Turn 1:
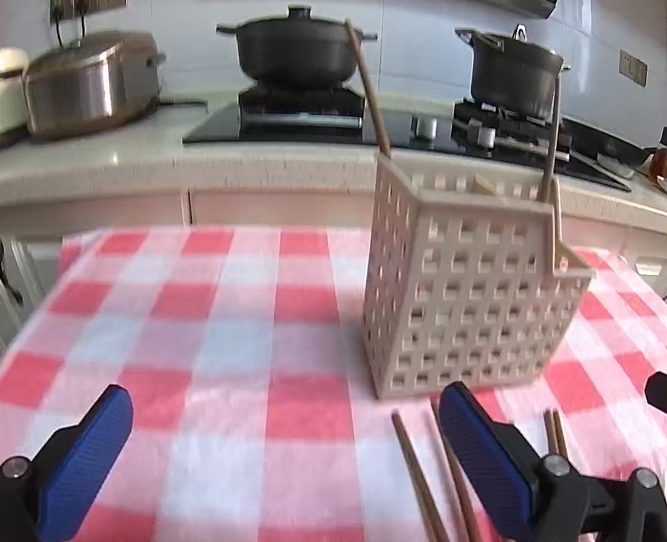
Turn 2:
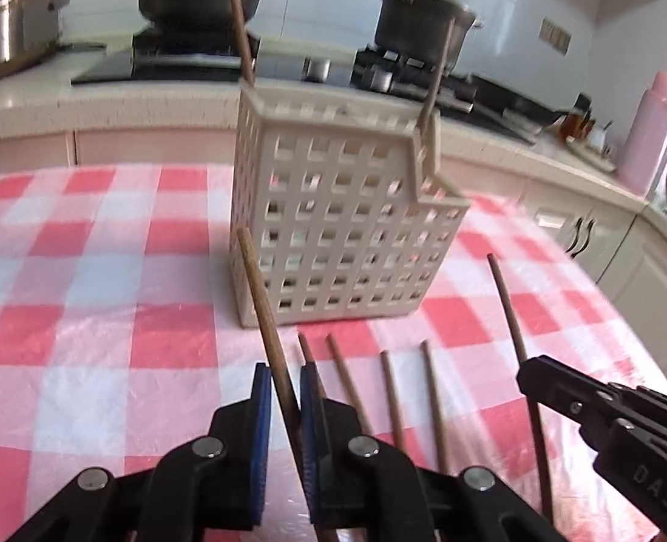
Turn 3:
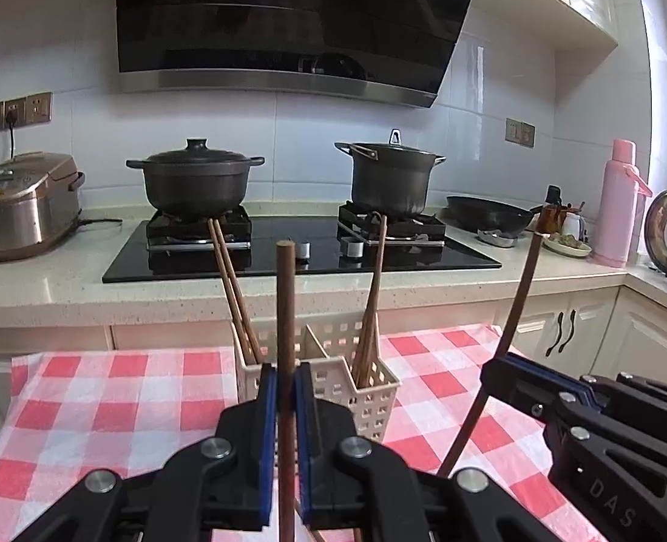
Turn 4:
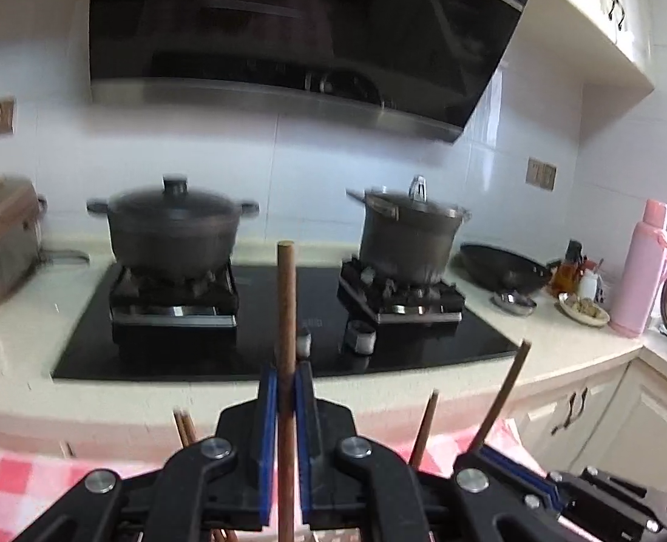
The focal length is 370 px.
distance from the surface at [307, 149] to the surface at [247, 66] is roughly 28.7 cm
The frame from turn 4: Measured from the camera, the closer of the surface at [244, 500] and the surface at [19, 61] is the surface at [244, 500].
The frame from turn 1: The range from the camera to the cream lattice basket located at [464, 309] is 20.8 cm.
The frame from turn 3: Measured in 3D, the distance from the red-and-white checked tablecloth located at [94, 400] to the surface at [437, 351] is 53.2 cm.
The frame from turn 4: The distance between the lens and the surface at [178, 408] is 38.9 cm.
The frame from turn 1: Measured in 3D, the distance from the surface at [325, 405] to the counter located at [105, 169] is 37.4 cm.
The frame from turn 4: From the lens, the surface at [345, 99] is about 78.4 cm away.
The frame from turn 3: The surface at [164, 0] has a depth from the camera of 63.5 cm.
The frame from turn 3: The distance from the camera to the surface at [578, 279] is 79.5 cm.
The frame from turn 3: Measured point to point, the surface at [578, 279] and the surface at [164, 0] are 118.8 cm apart.
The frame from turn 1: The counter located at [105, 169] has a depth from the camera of 38.3 cm.
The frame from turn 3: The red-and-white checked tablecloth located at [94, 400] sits 39.3 cm from the camera.
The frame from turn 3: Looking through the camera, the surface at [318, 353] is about 34.0 cm away.
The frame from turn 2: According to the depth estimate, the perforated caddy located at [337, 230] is 21.6 cm from the camera.
